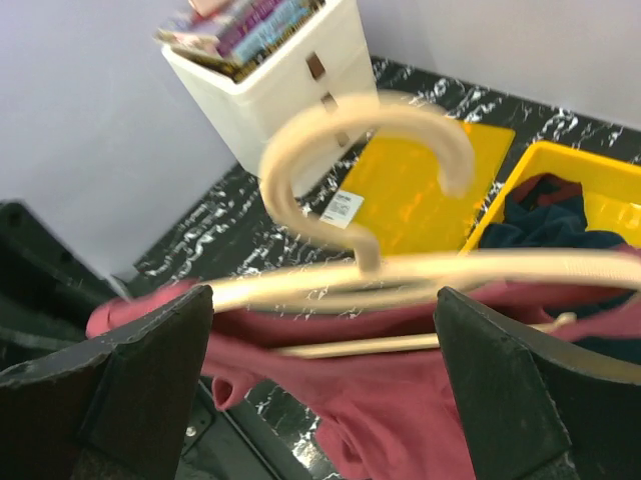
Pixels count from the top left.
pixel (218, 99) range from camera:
23.7 in
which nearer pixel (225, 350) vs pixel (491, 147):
pixel (225, 350)
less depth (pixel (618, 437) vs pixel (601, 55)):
pixel (618, 437)
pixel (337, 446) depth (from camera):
19.8 in
